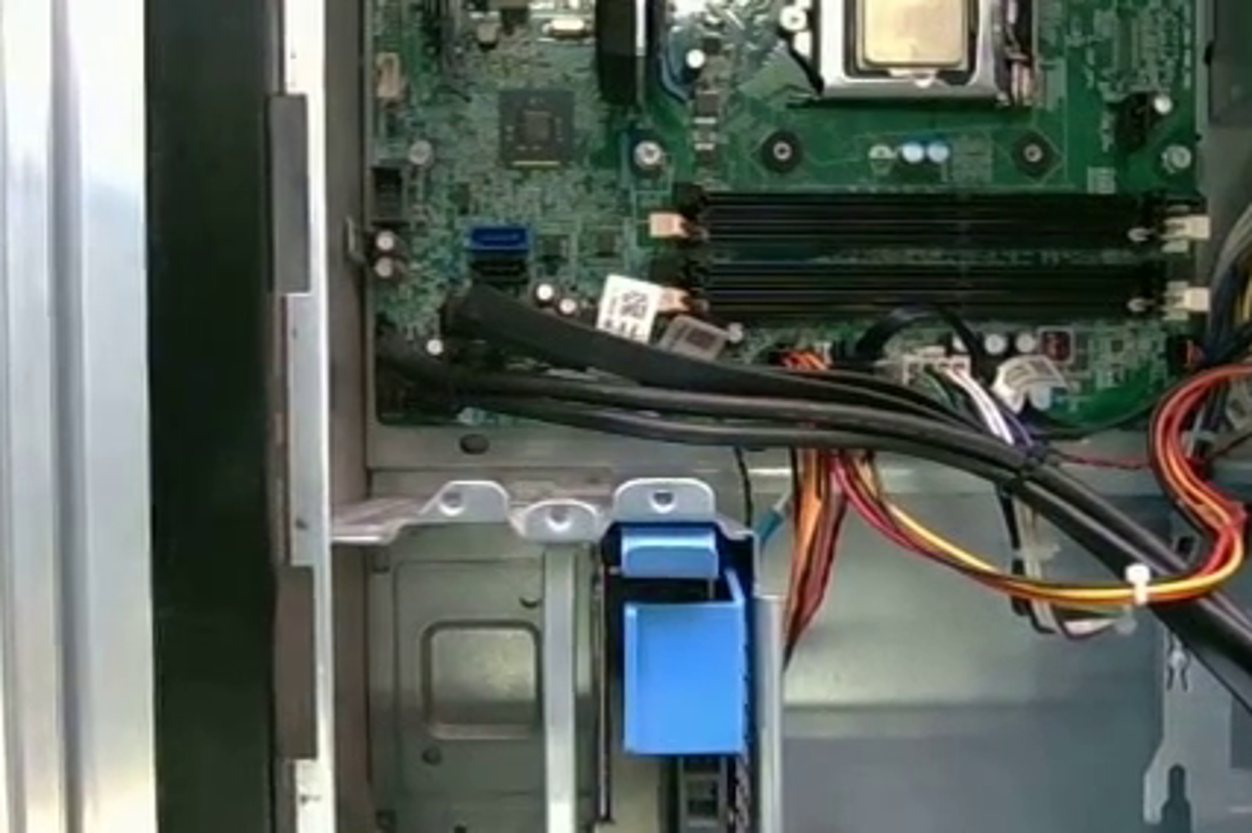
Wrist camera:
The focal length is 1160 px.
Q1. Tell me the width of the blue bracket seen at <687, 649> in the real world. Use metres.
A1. 0.022 meters

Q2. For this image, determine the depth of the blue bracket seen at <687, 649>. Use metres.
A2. 0.200 meters

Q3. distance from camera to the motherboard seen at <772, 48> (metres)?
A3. 0.338 meters

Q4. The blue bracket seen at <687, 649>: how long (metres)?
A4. 0.039 meters

